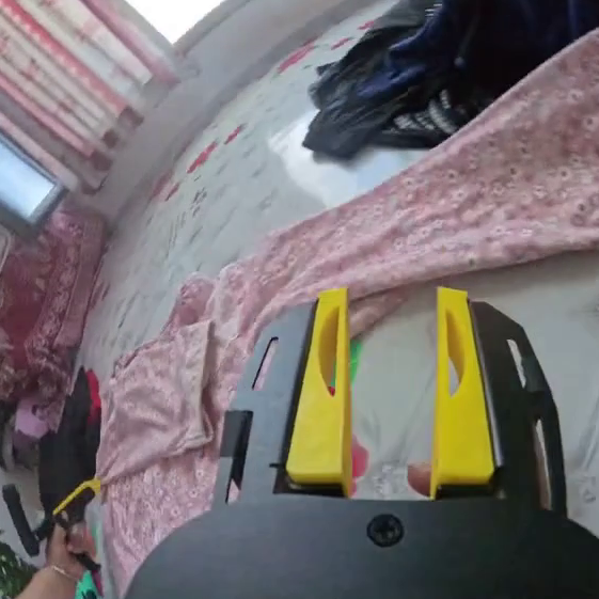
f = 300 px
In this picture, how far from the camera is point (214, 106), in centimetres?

130.6 centimetres

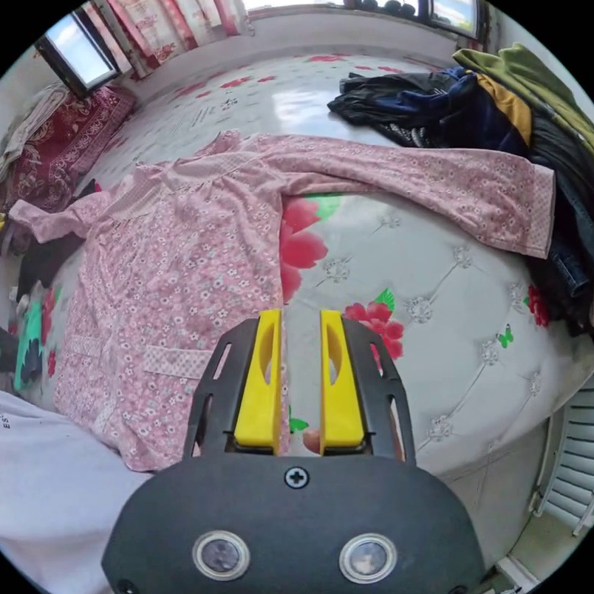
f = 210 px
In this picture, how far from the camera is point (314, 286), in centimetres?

24.4 centimetres

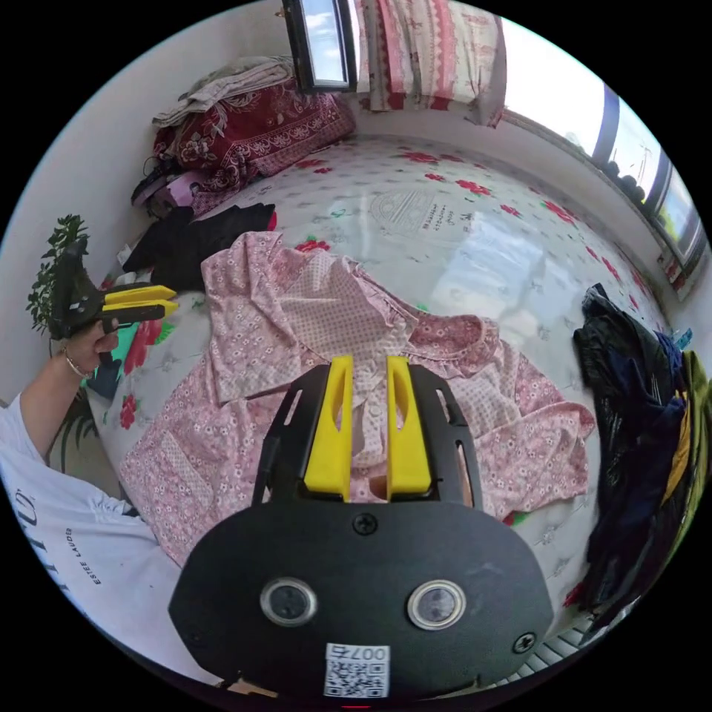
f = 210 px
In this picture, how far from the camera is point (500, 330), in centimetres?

31.4 centimetres

